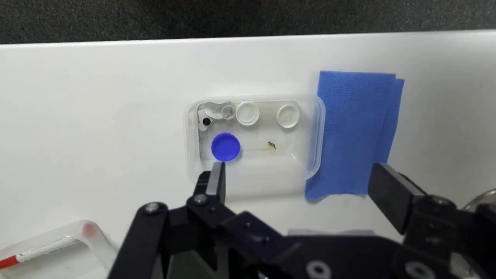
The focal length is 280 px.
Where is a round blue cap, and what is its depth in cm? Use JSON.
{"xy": [226, 147], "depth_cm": 37.7}
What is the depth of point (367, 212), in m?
0.474
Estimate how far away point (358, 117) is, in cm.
39.6
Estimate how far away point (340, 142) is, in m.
0.406
